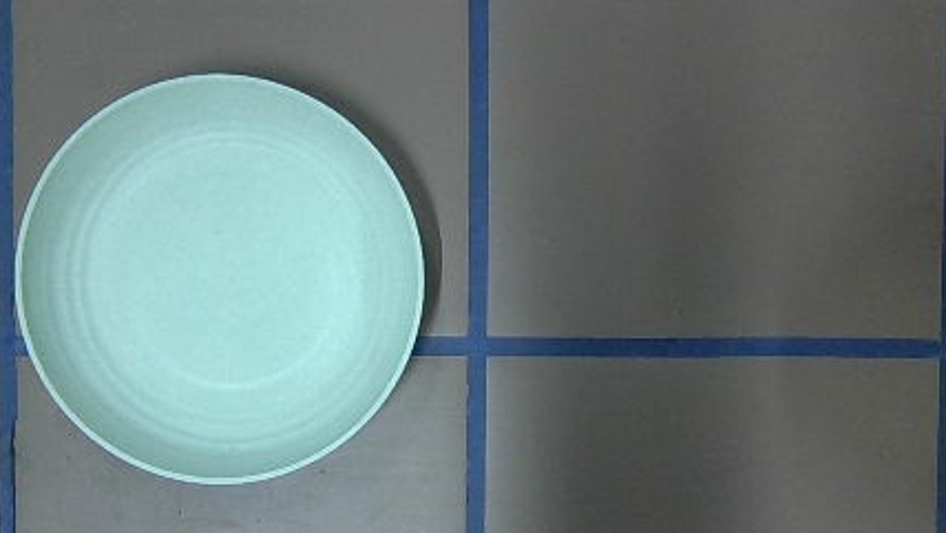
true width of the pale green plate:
199 millimeters
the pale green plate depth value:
522 millimeters
